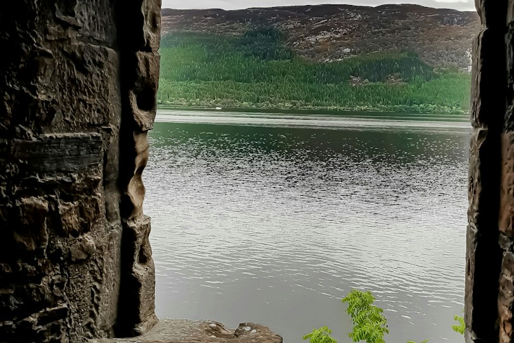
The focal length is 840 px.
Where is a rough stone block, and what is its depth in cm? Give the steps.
Position in the image: (136, 279)
Endpoints: (135, 333), (137, 218)
Size in pixels = √((137 - 135)² + (333 - 218)²) = 115 px
True size ≈ 35.0 cm
Distance from the camera = focal length × true size / size in pixels = 840 × 35.0 / 115 = 255.7 cm
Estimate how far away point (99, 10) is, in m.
2.480
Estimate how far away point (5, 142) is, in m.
2.307
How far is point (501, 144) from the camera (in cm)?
243.5
